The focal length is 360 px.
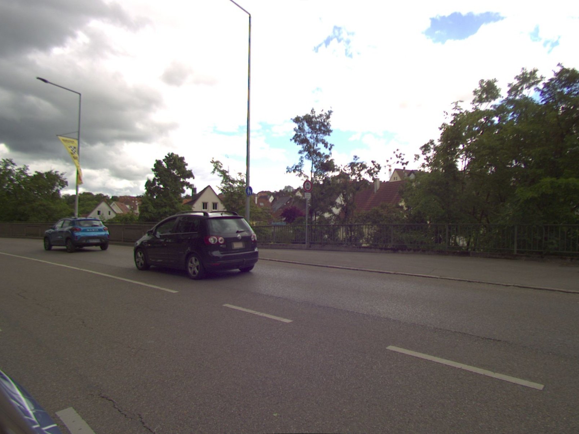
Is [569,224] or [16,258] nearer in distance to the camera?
[569,224]

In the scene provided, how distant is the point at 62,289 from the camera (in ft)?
25.8

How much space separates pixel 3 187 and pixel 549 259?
48.7m

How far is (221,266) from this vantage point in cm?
779

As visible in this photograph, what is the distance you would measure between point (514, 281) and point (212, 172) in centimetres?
2343

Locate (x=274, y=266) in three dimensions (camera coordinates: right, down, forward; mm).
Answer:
(-323, 1055, 8014)

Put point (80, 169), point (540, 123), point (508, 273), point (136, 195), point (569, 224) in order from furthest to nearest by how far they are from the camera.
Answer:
point (136, 195)
point (80, 169)
point (540, 123)
point (569, 224)
point (508, 273)

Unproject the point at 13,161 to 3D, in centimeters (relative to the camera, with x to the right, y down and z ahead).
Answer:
(-3180, -628, 4318)

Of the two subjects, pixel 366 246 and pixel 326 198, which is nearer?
pixel 366 246

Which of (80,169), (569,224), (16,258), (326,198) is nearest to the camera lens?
(569,224)

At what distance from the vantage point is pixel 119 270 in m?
10.3

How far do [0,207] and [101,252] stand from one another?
125 feet

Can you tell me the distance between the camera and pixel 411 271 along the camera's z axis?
349 inches

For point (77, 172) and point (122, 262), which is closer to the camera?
point (122, 262)

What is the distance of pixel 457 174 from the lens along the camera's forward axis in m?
16.0

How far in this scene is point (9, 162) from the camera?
4271 centimetres

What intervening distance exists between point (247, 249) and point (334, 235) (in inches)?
515

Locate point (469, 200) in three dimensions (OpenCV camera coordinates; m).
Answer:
(8.77, -0.78, 17.14)

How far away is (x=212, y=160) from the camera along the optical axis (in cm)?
2763

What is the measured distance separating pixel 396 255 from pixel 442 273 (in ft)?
18.1

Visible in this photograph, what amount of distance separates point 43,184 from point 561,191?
4469cm

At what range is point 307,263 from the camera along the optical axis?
10863 millimetres

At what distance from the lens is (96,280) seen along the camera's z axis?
8.62m
